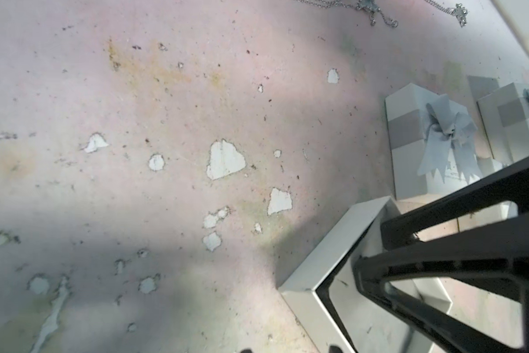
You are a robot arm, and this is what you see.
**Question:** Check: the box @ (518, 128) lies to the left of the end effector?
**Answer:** no

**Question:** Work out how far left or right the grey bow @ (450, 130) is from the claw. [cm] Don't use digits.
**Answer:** eleven centimetres right

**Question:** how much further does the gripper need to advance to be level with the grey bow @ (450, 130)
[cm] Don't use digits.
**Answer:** fourteen centimetres

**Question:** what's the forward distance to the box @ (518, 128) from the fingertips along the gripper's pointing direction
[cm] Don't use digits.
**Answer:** twenty-one centimetres

